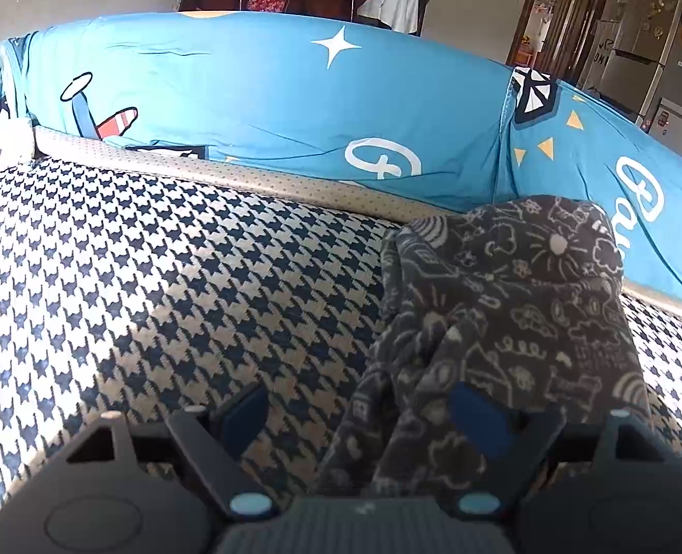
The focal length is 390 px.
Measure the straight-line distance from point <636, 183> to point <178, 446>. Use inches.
18 inches

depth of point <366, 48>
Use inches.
13 inches

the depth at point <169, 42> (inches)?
14 inches

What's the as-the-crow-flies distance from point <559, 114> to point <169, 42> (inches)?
17 inches

